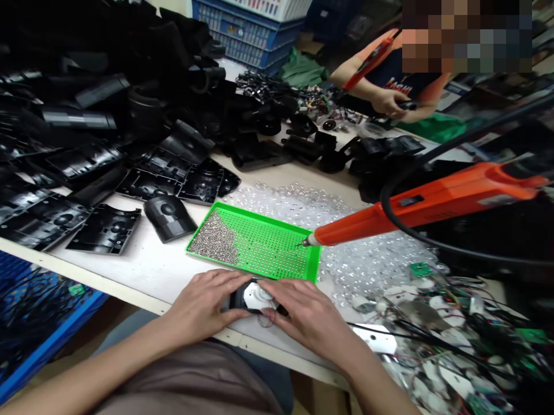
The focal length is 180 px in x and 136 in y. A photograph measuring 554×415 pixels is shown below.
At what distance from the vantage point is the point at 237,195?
0.43 metres

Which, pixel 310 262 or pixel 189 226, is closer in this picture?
pixel 189 226

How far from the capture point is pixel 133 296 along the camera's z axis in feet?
0.78

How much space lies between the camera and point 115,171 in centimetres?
29.4

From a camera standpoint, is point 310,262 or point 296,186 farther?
point 296,186

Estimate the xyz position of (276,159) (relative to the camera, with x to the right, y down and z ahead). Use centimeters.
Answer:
(-0.5, -17.4, 51.9)

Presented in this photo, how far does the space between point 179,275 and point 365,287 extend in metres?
0.38

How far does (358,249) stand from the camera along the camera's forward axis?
431mm

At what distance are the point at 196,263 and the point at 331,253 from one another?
269 mm

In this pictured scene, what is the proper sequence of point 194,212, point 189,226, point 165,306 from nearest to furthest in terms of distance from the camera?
point 165,306
point 189,226
point 194,212

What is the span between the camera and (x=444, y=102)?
2.99 m

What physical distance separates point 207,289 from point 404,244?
439 mm

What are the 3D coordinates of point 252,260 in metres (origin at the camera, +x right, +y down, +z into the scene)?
(-0.048, 0.134, 0.349)

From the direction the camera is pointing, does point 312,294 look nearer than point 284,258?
Yes

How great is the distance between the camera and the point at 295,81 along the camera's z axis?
5.997 feet

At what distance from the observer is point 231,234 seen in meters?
0.36

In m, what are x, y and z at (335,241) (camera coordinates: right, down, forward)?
(0.064, 0.051, 0.228)

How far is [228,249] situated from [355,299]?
274 mm

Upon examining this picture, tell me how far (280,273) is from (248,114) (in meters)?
0.56

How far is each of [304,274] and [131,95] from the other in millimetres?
557

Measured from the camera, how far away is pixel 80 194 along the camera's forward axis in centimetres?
24.5

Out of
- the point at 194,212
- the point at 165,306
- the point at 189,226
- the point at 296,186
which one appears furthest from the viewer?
the point at 296,186

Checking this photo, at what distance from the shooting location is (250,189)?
44.7 centimetres
